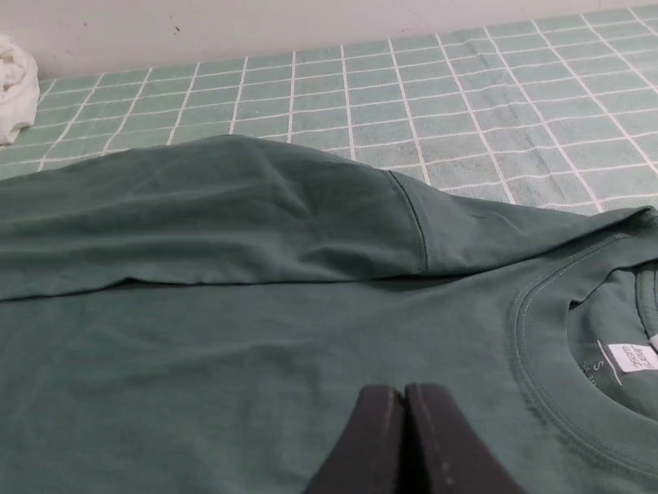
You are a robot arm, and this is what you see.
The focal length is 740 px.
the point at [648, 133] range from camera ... 49.2 cm.
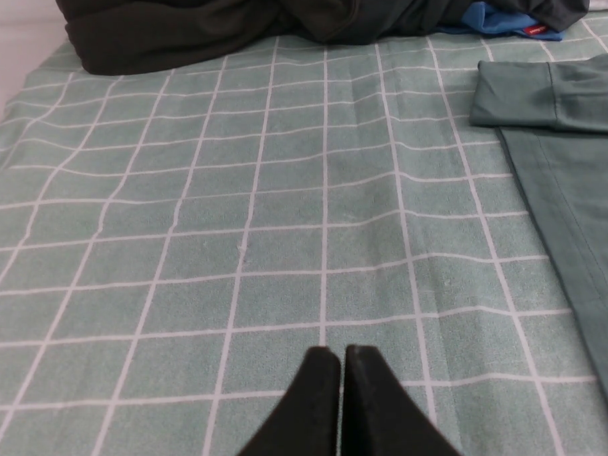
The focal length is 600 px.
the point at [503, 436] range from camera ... 23.9 cm.
